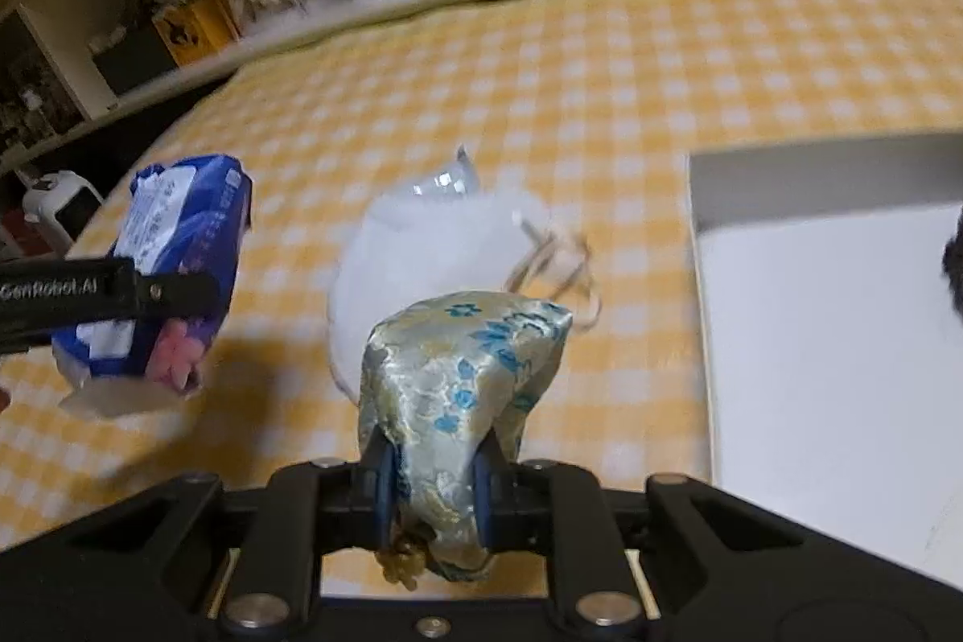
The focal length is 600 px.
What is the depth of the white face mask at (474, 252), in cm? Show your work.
Actual size ~ 15.4 cm
Edge pixels: (327, 301), (574, 220)
Size in the image = sqrt((574 - 327)**2 + (301 - 220)**2) = 260 px
Distance from the camera = focal length * actual size / size in the image = 600 * 15.4 / 260 = 35.5 cm
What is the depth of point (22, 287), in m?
0.143
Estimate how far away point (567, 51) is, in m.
0.465
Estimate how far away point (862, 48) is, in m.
0.346
